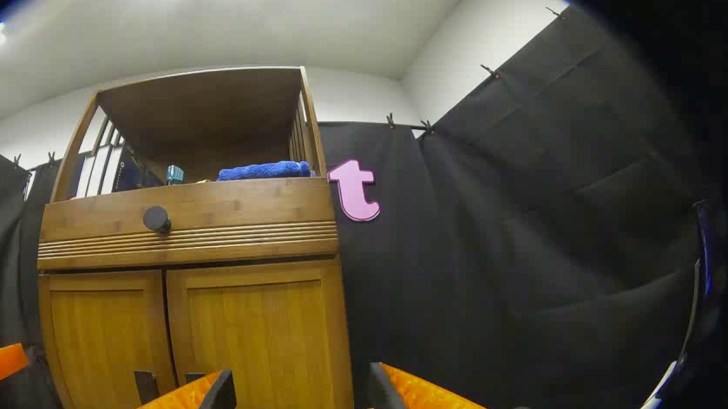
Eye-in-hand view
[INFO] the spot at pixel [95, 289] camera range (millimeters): 250
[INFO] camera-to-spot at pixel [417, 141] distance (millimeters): 1376
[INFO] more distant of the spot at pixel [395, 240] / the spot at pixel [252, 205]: spot at pixel [395, 240]
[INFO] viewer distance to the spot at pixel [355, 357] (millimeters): 827
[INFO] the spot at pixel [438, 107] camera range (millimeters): 1870
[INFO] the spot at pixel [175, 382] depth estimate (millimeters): 250
